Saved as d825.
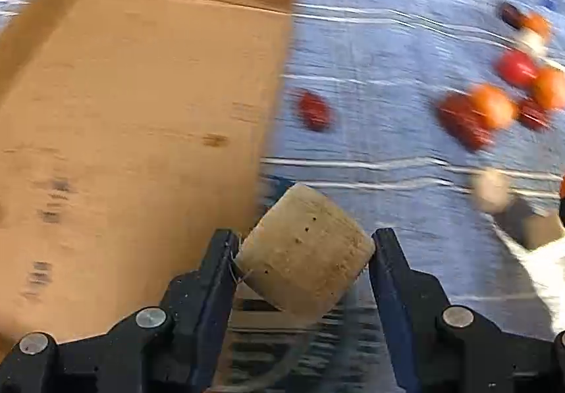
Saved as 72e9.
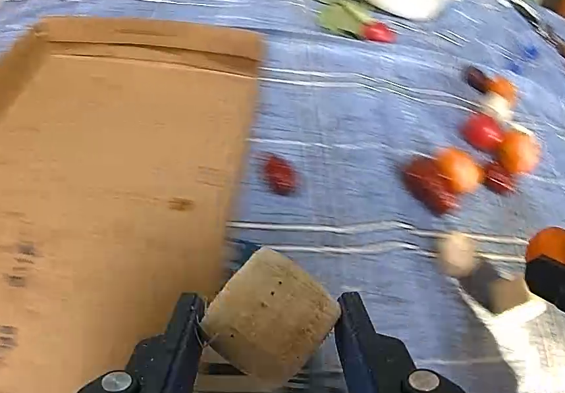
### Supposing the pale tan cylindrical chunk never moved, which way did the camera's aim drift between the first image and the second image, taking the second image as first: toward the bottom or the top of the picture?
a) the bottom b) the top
a

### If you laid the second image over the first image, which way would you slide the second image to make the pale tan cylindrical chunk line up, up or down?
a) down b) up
b

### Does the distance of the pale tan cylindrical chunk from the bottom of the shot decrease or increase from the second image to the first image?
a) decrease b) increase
b

